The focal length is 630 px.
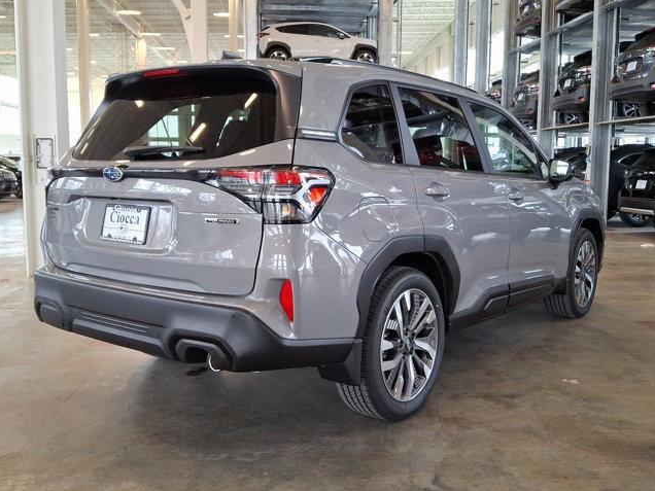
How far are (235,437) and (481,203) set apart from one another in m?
1.72

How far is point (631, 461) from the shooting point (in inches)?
99.8

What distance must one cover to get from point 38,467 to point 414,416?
163 cm

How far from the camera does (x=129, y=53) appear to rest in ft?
117

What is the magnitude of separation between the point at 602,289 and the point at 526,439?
3686 millimetres

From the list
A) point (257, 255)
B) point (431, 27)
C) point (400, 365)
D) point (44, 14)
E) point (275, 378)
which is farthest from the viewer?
point (431, 27)

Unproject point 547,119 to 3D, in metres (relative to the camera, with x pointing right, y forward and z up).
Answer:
(4.67, 13.42, 2.67)

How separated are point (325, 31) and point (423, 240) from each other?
10.6 meters

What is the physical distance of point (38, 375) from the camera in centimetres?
353

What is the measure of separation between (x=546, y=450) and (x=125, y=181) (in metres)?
2.07

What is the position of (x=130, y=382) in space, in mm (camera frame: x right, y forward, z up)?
(-1074, 3437, -746)

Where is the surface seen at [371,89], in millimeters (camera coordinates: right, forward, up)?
(198, 2856, 708)

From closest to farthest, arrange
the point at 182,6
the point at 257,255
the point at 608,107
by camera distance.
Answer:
the point at 257,255 < the point at 608,107 < the point at 182,6

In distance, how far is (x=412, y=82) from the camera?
10.3 feet

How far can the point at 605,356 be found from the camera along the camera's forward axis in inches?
155

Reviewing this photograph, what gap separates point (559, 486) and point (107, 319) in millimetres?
1879

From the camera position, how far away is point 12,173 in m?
17.3

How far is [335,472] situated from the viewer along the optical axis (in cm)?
243

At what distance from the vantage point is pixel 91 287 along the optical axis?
262cm

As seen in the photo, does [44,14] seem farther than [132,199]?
Yes

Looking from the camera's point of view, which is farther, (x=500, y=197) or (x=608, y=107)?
(x=608, y=107)

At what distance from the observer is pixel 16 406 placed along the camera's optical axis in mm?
3091

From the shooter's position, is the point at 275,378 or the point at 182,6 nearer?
the point at 275,378
